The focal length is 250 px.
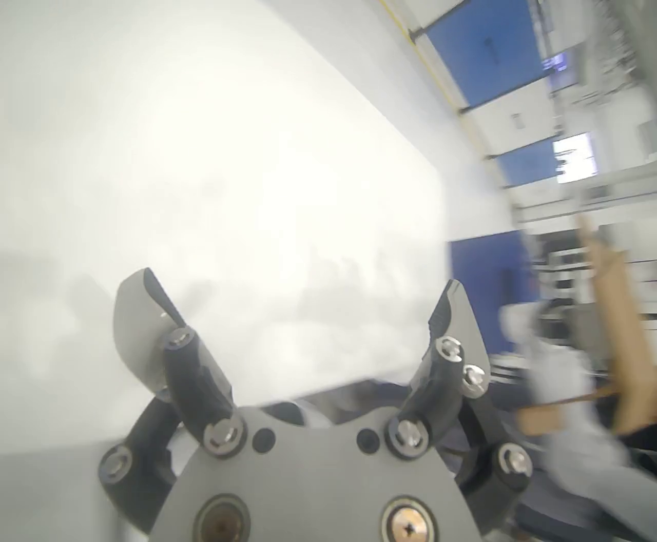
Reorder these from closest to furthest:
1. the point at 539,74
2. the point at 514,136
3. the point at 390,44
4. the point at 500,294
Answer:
the point at 500,294, the point at 390,44, the point at 539,74, the point at 514,136

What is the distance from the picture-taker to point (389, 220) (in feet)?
1.84

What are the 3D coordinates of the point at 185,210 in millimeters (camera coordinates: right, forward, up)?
(-147, 265, 66)

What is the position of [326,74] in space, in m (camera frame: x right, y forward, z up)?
(0.014, 0.454, 0.374)

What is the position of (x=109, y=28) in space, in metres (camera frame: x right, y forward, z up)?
(-0.220, 0.225, 0.254)

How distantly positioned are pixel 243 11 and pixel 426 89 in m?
3.13

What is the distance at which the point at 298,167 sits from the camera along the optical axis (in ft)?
1.27

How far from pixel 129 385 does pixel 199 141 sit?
26.8cm

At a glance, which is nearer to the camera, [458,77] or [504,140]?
[458,77]

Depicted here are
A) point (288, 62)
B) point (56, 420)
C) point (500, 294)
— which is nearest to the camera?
point (56, 420)

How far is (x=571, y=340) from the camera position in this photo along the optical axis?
0.900ft

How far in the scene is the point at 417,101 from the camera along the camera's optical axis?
96.10 inches

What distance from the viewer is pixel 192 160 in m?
0.28

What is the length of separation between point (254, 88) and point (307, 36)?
161.5cm

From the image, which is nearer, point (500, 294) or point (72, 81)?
point (72, 81)

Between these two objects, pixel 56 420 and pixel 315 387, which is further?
pixel 315 387

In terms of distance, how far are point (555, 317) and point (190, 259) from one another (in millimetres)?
449

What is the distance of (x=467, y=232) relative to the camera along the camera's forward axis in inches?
122.67

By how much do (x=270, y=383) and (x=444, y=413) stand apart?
285mm

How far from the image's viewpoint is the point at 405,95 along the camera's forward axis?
2.27 metres

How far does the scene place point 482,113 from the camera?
3216mm

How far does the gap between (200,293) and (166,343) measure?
20.8cm

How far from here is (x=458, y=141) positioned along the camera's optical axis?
3257 millimetres
